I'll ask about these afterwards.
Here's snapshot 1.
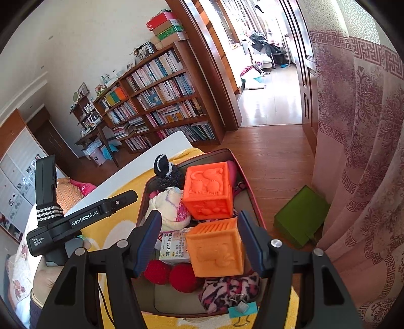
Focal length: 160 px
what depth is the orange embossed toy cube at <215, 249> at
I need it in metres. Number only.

0.138

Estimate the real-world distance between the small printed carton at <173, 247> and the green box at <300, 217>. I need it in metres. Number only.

0.766

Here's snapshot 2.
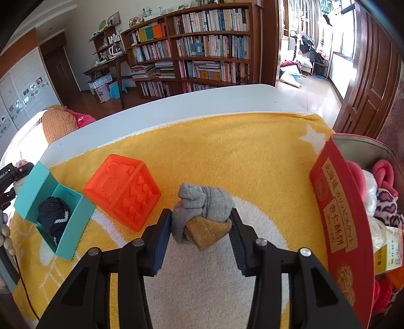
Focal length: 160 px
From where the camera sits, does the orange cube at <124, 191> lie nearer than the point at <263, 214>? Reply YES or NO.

YES

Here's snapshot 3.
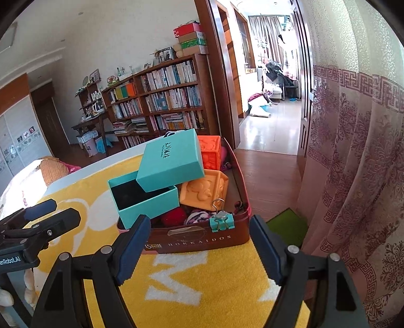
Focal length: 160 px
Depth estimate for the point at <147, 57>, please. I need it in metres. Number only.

1.514

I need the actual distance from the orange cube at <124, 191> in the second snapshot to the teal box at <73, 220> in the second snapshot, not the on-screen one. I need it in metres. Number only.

0.093

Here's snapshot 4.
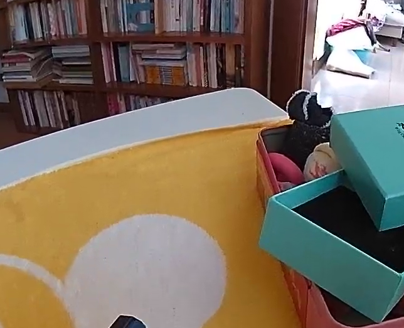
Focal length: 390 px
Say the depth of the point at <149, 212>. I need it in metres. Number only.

0.371

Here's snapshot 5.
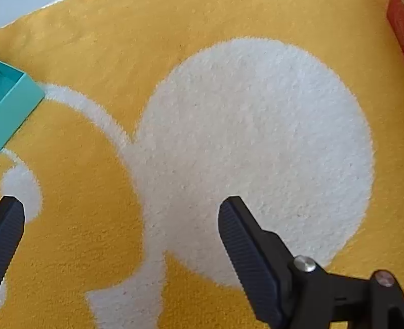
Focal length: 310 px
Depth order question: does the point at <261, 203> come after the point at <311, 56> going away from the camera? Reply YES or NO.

NO

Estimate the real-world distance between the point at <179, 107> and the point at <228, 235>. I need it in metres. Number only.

0.100

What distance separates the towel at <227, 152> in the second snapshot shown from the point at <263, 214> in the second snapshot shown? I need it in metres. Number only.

0.092

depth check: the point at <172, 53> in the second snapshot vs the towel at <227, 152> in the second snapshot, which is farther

point at <172, 53> in the second snapshot

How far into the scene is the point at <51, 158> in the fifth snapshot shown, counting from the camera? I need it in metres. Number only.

0.186

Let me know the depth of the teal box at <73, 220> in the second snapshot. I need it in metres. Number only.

0.129

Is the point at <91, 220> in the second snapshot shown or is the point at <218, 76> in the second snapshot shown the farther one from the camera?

point at <218, 76> in the second snapshot shown

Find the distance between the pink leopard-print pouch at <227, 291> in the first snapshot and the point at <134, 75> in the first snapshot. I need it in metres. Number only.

1.796

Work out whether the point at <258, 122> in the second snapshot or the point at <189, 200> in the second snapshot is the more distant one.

point at <258, 122> in the second snapshot

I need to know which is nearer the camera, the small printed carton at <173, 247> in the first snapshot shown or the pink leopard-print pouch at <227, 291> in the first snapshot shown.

pink leopard-print pouch

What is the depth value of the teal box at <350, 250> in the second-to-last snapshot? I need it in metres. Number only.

0.164

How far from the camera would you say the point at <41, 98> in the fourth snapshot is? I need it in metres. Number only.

2.145

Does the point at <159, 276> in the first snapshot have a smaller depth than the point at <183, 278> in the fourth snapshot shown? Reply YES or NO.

YES

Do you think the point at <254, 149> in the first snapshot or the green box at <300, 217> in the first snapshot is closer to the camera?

green box at <300, 217> in the first snapshot

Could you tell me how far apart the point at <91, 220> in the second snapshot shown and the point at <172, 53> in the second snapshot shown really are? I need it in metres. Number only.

1.645

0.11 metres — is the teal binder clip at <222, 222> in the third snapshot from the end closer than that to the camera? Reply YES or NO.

NO

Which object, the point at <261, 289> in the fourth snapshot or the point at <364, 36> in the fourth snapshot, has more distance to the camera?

point at <364, 36> in the fourth snapshot

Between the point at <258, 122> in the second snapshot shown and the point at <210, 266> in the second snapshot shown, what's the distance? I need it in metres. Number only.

0.210

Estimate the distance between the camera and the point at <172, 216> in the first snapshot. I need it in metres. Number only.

0.192

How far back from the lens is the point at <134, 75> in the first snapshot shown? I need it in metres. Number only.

1.301

